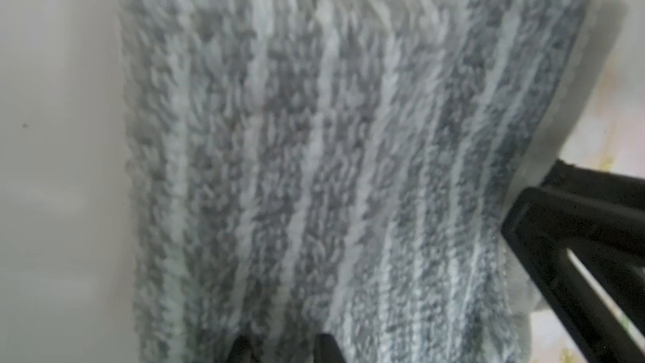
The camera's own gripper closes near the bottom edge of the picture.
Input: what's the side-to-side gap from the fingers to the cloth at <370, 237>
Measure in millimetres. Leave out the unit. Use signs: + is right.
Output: +21
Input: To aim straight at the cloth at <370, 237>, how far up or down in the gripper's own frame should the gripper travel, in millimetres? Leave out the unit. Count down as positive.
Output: -20
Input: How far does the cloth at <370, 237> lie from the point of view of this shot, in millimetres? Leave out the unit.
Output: 102
